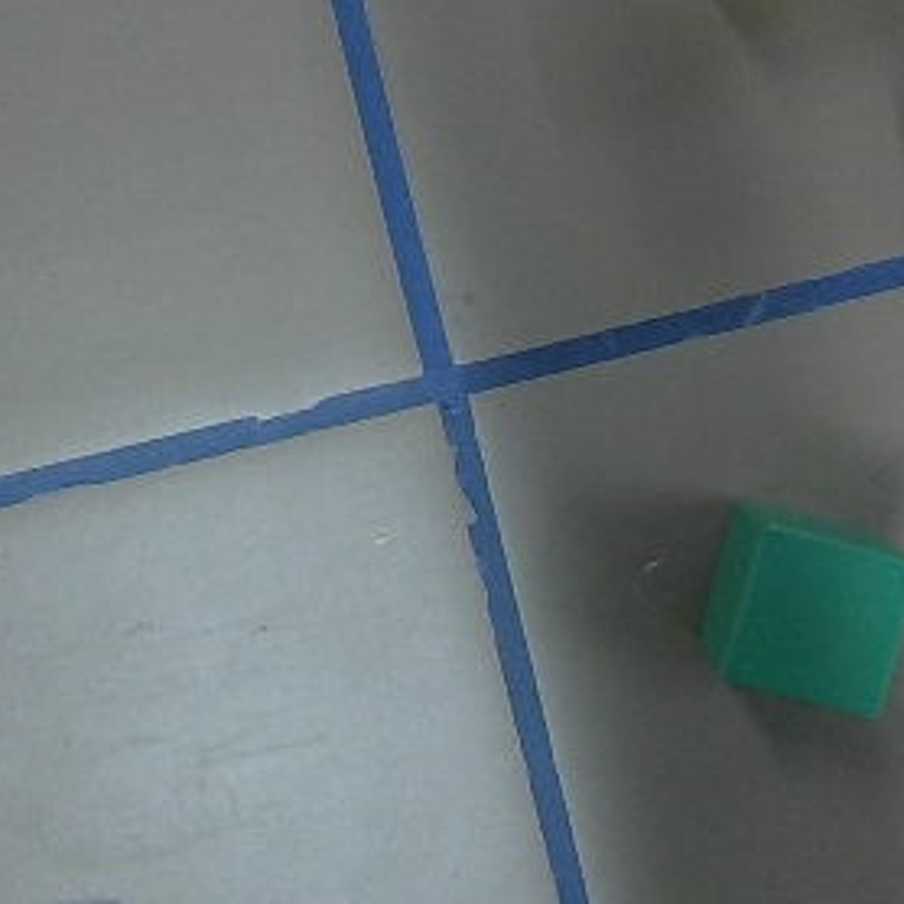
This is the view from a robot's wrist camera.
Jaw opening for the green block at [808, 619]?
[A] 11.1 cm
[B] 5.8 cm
[B]
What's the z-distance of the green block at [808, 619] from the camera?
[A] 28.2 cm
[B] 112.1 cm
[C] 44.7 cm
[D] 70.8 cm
[C]
